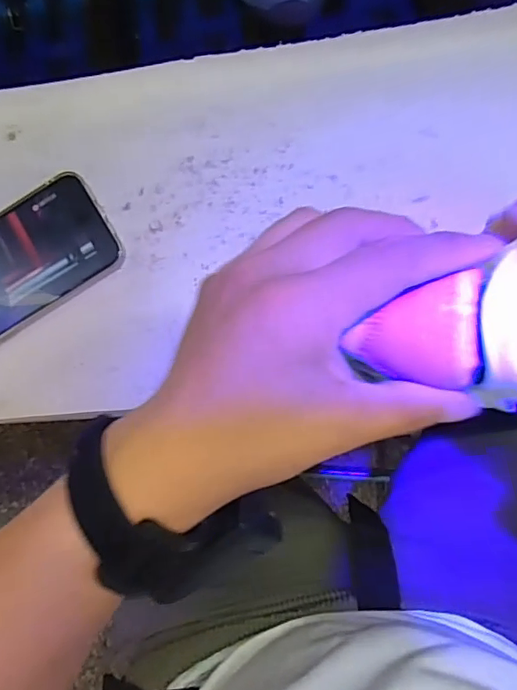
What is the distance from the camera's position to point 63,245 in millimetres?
372

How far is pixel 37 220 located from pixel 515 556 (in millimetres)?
487

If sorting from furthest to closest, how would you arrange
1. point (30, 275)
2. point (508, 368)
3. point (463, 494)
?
point (463, 494), point (30, 275), point (508, 368)

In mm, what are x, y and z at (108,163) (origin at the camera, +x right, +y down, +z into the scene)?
(-113, -136, 390)

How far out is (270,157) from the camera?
381mm

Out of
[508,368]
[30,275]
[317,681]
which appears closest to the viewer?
[508,368]

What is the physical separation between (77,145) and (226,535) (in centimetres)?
30.3

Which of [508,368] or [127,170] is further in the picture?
[127,170]

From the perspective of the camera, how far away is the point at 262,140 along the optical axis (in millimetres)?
382

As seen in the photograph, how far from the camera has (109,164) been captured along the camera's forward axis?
0.389 m

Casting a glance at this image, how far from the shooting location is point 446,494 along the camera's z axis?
550mm

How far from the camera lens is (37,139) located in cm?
38.8

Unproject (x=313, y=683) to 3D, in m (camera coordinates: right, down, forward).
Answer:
(0.032, 0.201, 0.325)

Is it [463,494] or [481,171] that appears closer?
[481,171]

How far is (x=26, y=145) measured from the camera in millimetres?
388

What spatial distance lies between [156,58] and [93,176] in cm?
15.2

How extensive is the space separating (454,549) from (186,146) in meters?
0.443

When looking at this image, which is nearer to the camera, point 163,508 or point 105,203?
point 163,508

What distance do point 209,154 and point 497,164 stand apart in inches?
7.69

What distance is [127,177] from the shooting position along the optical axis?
38.6 centimetres

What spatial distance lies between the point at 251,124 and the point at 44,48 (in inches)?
9.40

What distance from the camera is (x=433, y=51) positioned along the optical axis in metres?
0.384

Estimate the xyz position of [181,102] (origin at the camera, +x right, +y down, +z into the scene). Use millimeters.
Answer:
(-56, -177, 384)
